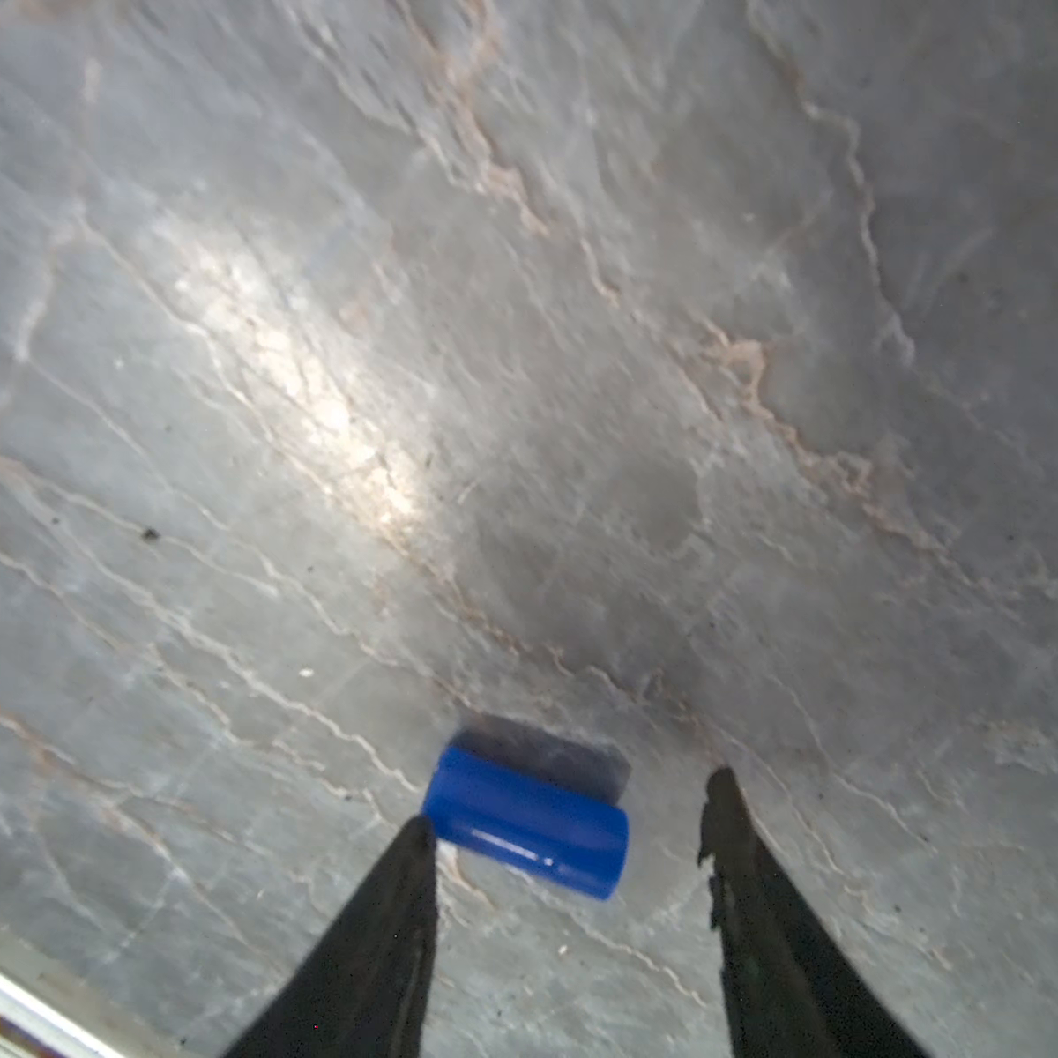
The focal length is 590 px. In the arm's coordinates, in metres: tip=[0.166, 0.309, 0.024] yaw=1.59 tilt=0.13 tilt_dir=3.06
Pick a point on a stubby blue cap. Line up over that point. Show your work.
Stubby blue cap: pixel (524, 821)
Spot straight below the gripper: (568, 827)
Offset right in the image ≈ -0.007 m
Offset up in the image ≈ 0.001 m
Image right, in the arm's axes = (cos(yaw), sin(yaw)) = (cos(1.59), sin(1.59)) = (-0.019, 1.000)
Image up, in the arm's axes = (-sin(yaw), cos(yaw)) = (-1.000, -0.019)
Move = offset right · image right + offset up · image up = -0.007 · (-0.019, 1.000) + 0.001 · (-1.000, -0.019) = (-0.001, -0.007) m
Goal = tip + move = (0.166, 0.309) + (-0.001, -0.007) = (0.165, 0.302) m
Length of the move = √((-0.001)² + (-0.007)²) = 0.007 m
Lined up to begin with (within 0.02 m)? 0.007 < 0.02, so yes
